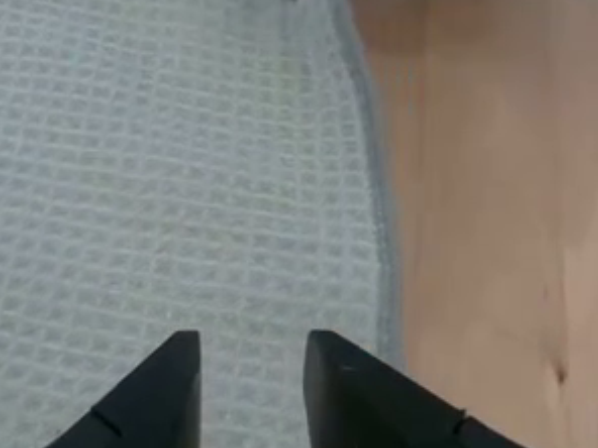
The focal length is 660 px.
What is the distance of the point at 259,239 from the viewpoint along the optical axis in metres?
0.21

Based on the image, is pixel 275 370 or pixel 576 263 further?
pixel 576 263

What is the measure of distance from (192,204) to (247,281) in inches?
1.27

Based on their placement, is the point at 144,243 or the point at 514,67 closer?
the point at 144,243

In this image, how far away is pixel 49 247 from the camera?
200 mm

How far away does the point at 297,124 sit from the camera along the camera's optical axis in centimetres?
23.8

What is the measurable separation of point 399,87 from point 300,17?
48 millimetres

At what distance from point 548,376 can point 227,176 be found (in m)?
0.12

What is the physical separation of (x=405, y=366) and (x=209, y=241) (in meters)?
0.07

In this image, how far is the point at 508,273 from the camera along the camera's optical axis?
22.4 centimetres

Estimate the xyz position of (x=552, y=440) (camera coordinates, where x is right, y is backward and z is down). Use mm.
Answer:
(72, -201, 63)

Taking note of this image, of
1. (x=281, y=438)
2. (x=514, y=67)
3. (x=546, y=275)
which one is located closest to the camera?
(x=281, y=438)

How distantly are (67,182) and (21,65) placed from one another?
54 mm

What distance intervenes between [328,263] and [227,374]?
0.05 meters

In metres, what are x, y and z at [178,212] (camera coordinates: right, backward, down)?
(-0.040, -0.214, -0.004)

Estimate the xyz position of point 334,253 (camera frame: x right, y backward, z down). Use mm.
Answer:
(10, -217, 10)

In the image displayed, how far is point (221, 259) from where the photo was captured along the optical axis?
0.684 feet

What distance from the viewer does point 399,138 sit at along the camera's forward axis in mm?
242

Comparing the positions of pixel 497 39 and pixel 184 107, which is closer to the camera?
pixel 184 107

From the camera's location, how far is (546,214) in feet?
0.78

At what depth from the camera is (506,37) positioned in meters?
0.27

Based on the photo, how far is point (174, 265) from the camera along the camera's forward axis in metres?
0.20

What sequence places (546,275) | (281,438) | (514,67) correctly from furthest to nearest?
(514,67) > (546,275) > (281,438)
